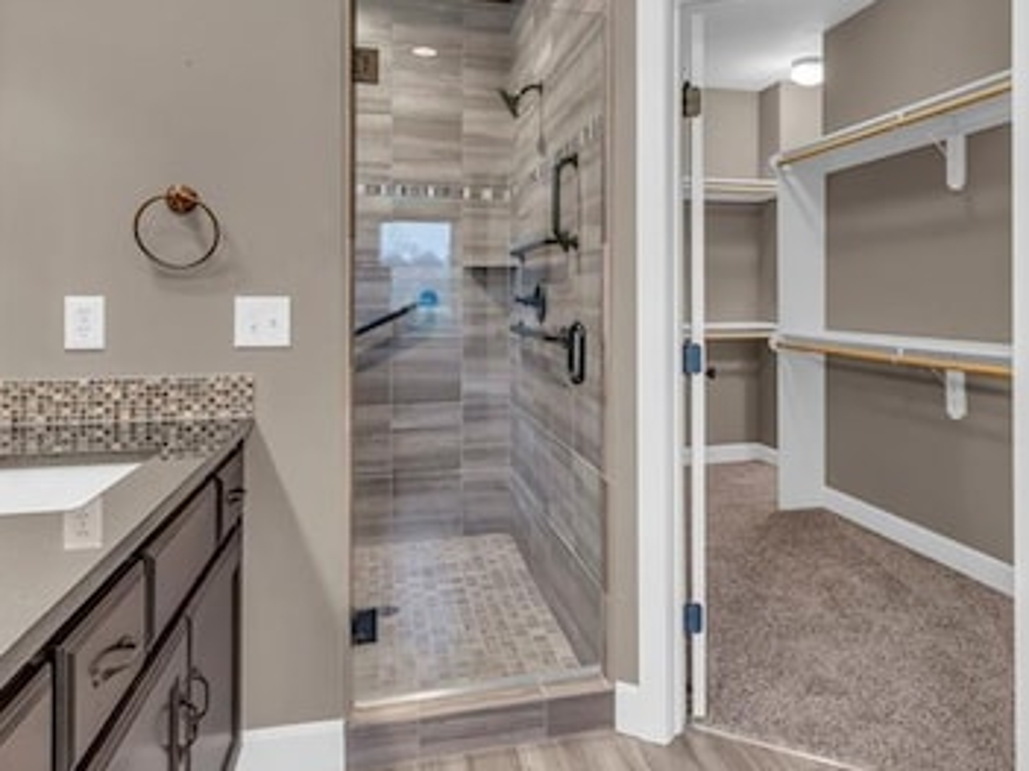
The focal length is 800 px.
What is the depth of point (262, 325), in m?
2.07
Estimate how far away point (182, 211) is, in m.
1.98
